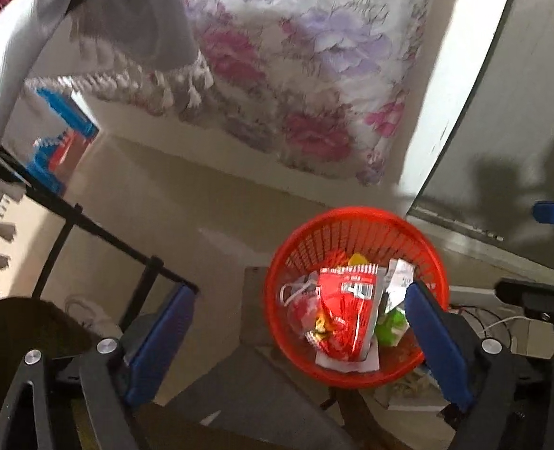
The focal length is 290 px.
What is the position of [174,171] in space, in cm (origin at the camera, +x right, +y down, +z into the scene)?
(-35.1, -17.8, 94.1)

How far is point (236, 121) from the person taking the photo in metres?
0.507

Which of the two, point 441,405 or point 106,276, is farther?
point 106,276

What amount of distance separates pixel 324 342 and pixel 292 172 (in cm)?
48.3

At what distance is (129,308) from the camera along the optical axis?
0.593m

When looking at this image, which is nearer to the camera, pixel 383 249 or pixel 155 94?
pixel 155 94

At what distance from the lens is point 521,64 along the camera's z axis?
0.238m

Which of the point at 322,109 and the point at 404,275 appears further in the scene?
the point at 322,109

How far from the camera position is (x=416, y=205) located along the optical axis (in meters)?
0.650

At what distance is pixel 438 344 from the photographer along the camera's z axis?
0.076 metres

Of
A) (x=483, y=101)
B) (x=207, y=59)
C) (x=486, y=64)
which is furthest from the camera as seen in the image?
(x=207, y=59)

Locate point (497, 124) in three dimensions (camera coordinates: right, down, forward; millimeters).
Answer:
(347, -155, 345)

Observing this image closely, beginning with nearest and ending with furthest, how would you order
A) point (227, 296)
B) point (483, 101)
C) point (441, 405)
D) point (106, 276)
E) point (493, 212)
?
point (483, 101), point (441, 405), point (493, 212), point (227, 296), point (106, 276)

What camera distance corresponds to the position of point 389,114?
0.318 m

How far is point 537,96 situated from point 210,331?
0.836 meters

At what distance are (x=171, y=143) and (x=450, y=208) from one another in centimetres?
83.3

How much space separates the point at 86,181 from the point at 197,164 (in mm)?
516

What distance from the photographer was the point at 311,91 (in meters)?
0.330

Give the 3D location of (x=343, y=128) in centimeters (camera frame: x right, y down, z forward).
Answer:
(8.4, -12.4, 35.4)

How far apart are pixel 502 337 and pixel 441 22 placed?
2.367 feet

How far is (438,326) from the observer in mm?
79

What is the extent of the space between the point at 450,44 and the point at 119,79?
43.3 cm

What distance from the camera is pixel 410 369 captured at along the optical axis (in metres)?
0.257
